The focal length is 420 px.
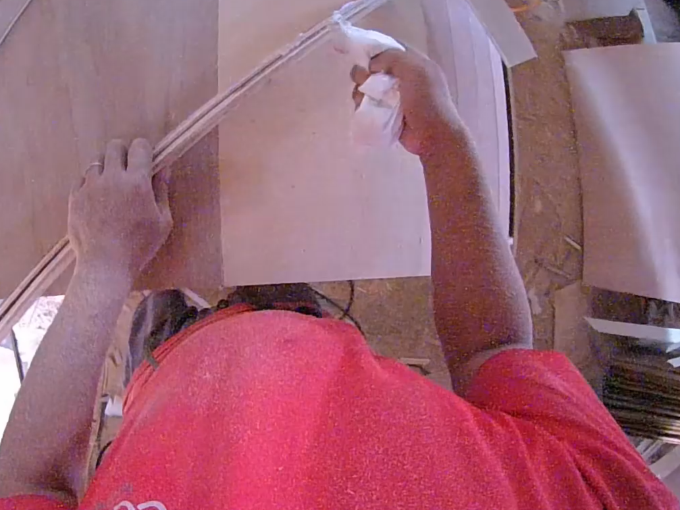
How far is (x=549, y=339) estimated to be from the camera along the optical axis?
5.809 feet

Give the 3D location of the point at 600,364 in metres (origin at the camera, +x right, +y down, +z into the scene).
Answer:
(1.449, 0.546, 1.892)

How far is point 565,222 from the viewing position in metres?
1.633

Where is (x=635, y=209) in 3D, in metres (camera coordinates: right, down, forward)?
(1.348, -0.233, 1.525)

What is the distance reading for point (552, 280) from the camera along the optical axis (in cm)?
172.8

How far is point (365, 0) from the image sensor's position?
0.427 metres

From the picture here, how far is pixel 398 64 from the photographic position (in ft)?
1.212

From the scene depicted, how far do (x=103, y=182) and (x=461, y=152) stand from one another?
34.3cm

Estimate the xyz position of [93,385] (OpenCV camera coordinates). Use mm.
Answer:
(-217, 115, 309)

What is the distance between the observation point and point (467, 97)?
535 mm

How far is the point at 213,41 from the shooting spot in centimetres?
42.3

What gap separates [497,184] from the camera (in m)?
0.576

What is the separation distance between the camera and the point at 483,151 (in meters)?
0.556

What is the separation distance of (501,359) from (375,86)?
0.281 metres
